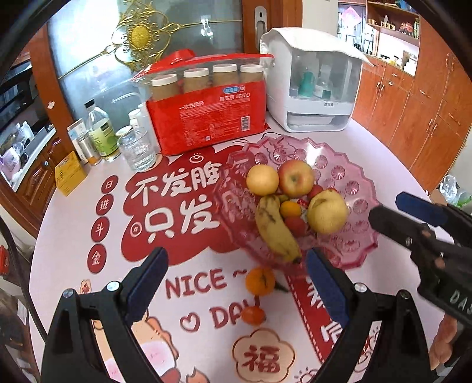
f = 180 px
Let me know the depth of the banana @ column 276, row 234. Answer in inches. The banana @ column 276, row 234 sits about 8.4 in away.
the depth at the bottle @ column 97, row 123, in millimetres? Estimated at 361 mm.
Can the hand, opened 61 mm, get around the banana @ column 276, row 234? Yep
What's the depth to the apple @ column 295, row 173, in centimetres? It's 28.6 cm away.
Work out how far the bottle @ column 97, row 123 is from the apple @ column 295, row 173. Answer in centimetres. About 51.5 cm.
